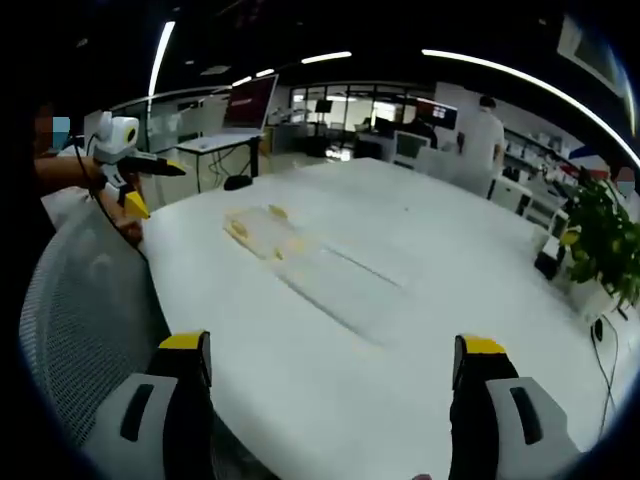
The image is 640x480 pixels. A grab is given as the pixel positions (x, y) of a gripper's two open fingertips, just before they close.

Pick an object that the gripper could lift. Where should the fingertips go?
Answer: [[229, 230], [253, 241]]

